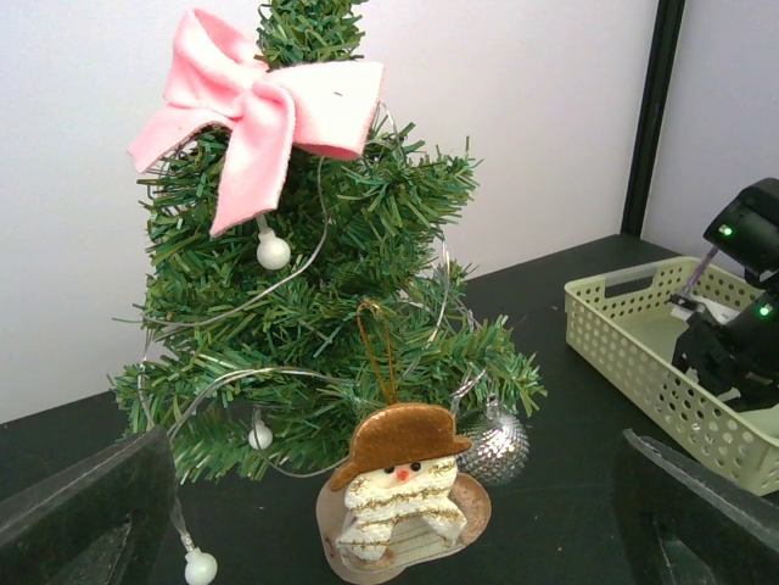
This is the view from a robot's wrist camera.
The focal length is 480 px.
(1) To line the hand up with the pink felt bow near 318,109, how far left or right, and how far up or down?
Solution: left by 3.0cm and up by 5.7cm
(2) Q: how far are the fingertips from the silver glitter ornament near 496,457?
Solution: about 19.4cm
(3) How far should the end effector advance along its axis to be level with the pink felt bow near 318,109?
Solution: about 12.0cm
